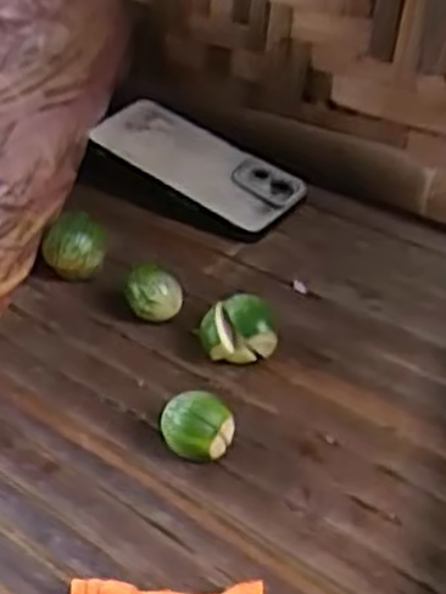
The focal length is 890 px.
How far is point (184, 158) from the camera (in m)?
0.68
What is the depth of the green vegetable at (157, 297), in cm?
58.6
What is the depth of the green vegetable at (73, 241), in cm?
63.0
